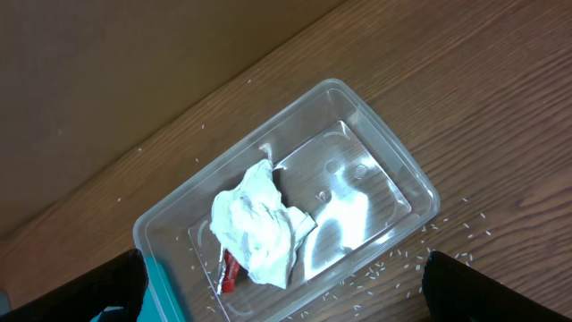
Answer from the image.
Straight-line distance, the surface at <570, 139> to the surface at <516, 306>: 40 cm.
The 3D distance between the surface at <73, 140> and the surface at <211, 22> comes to 28 cm.
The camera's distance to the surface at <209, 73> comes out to 46 cm.
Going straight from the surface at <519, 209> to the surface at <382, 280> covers 18 cm.
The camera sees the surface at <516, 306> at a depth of 6 cm.
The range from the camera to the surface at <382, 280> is 36 cm.
